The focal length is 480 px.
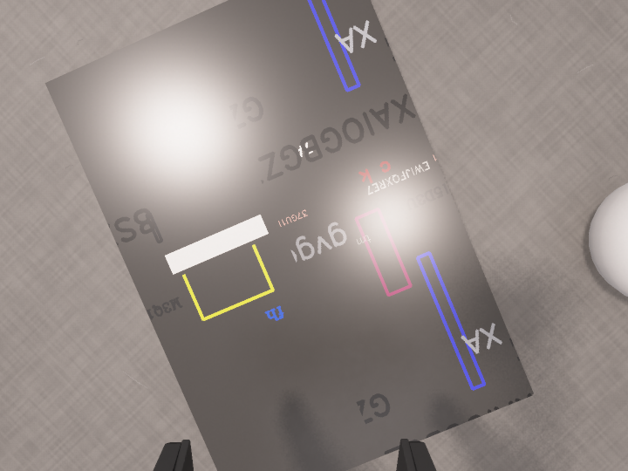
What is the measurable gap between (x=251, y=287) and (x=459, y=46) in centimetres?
15.1

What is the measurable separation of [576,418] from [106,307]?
0.240 metres

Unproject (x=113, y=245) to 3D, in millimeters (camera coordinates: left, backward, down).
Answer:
(100, -241, 5)

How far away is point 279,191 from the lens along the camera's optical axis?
0.702ft

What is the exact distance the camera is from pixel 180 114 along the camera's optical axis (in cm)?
21.3

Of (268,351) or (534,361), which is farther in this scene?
(534,361)

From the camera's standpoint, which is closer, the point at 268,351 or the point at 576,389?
the point at 268,351

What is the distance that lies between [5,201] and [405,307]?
0.662ft

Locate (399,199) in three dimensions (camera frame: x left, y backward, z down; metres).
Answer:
(-0.037, -0.213, -0.016)

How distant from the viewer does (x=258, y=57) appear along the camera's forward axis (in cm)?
21.1

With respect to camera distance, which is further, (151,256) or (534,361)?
(534,361)

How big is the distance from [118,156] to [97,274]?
0.211 ft

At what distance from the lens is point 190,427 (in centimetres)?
24.4

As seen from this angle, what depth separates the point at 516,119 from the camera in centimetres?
23.3

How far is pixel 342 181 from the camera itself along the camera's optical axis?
213mm

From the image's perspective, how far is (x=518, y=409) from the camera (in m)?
0.240

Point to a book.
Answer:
[290,234]

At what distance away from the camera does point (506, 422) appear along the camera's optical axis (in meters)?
0.240
